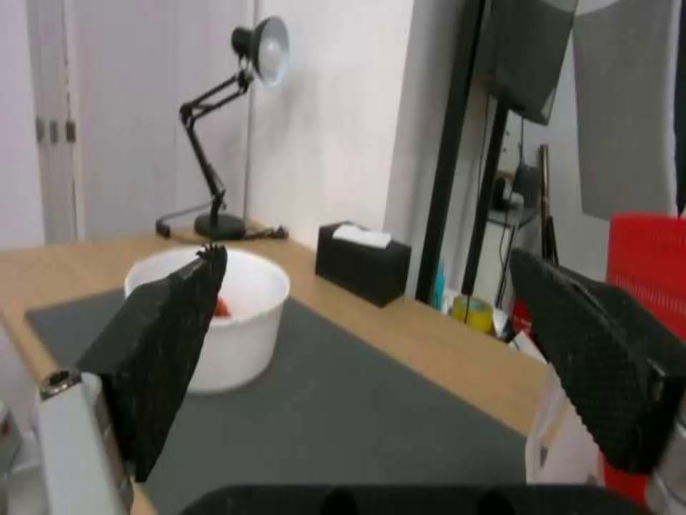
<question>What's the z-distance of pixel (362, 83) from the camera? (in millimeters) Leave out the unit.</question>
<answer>894</answer>
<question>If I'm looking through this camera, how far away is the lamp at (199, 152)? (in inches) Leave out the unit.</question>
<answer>39.4</answer>
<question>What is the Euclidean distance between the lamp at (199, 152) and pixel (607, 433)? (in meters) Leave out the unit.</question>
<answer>1.072</answer>
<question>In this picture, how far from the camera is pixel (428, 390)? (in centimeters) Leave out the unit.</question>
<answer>57.4</answer>
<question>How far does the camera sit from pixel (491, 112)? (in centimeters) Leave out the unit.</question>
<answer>129.9</answer>
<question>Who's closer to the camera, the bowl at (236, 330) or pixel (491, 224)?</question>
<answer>bowl at (236, 330)</answer>
